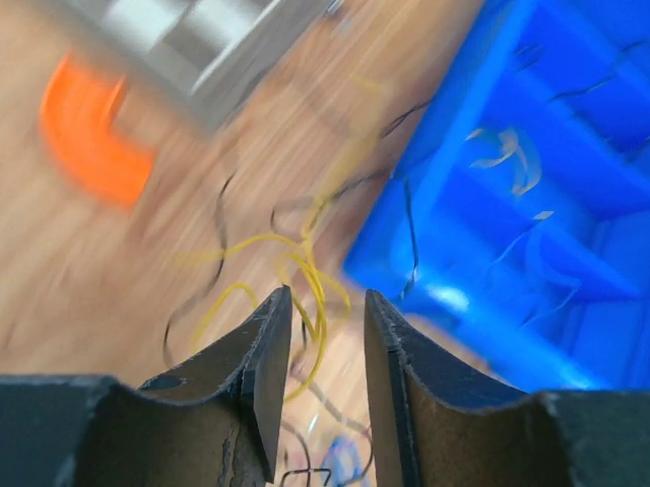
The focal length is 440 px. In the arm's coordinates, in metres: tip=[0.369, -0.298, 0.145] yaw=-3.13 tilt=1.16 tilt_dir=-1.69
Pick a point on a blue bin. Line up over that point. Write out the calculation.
Blue bin: at (555, 278)
Going straight down, the gripper lands at: (263, 324)
Gap right in the picture ~ 0.211 m
Gap up in the picture ~ 0.040 m
Picture right, in the arm's axes = (cos(yaw), sin(yaw)) = (cos(-3.13), sin(-3.13)) = (-1.000, -0.012)
Picture up, in the arm's axes = (-sin(yaw), cos(yaw)) = (0.012, -1.000)
Move = gap right * picture right + gap up * picture up = 0.211 * (-1.000, -0.012) + 0.040 * (0.012, -1.000) = (-0.211, -0.043) m
Target = tip + move = (0.369, -0.298) + (-0.211, -0.043) = (0.158, -0.341) m
Distance to move = sqrt((-0.211)**2 + (-0.043)**2) = 0.215 m
Lined up before the move (within 0.02 m)? 0.215 >= 0.02, so no
